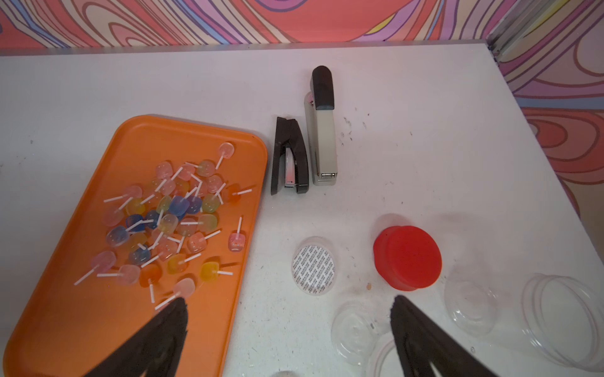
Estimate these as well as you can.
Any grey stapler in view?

yes

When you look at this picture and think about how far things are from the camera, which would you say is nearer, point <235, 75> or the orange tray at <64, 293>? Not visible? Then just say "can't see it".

the orange tray at <64, 293>

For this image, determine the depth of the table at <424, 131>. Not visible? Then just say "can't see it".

337mm

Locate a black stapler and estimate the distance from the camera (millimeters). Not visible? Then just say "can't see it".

<288, 156>, 288mm

